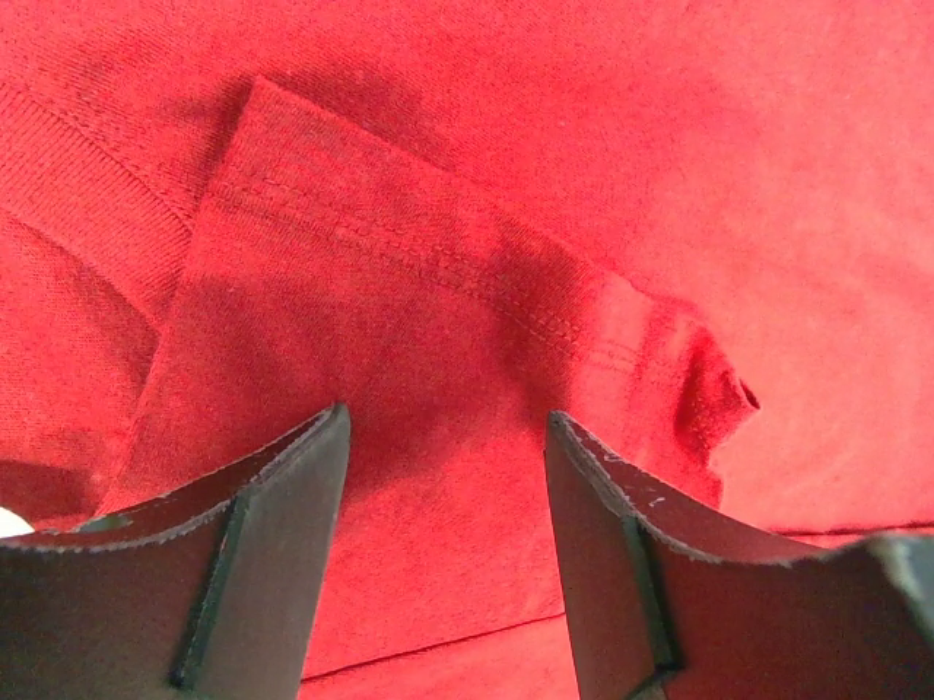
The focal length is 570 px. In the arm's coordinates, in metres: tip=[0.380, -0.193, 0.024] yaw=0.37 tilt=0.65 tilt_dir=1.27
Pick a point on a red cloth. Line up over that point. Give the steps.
Red cloth: at (278, 210)
Where the gripper would land: (433, 410)
Gap right in the picture ≈ -0.034 m
Gap up in the picture ≈ 0.055 m
Picture right, in the arm's axes = (cos(yaw), sin(yaw)) = (cos(0.37), sin(0.37)) = (0.932, 0.362)
Picture up, in the arm's axes = (-sin(yaw), cos(yaw)) = (-0.362, 0.932)
Move = gap right · picture right + gap up · picture up = -0.034 · (0.932, 0.362) + 0.055 · (-0.362, 0.932) = (-0.052, 0.039) m
Target = tip + move = (0.380, -0.193) + (-0.052, 0.039) = (0.328, -0.154) m
Distance to move = √((-0.052)² + 0.039²) = 0.065 m
Lined up before the move (within 0.02 m)? 0.065 ≥ 0.02, so no
